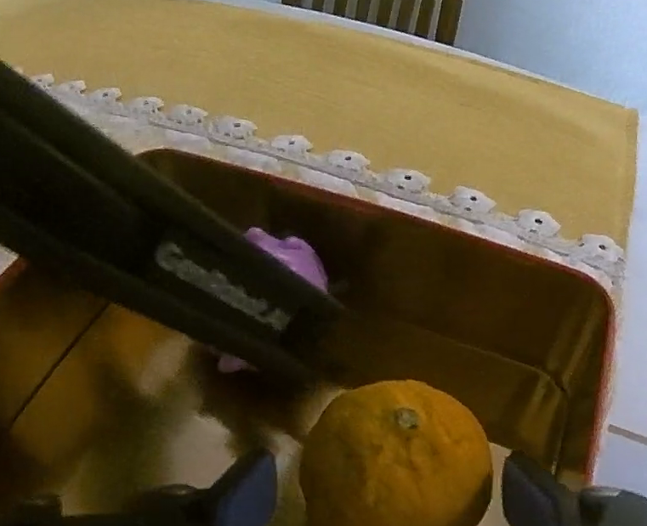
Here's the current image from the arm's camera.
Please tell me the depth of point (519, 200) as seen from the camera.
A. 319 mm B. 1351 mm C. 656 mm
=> A
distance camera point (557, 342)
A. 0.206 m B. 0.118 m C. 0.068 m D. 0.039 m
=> A
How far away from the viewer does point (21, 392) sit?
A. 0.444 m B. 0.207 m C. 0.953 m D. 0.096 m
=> B
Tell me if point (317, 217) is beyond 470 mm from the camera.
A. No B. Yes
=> A
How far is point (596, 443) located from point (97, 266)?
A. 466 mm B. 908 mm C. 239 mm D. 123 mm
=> D
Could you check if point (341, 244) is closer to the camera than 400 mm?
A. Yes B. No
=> A
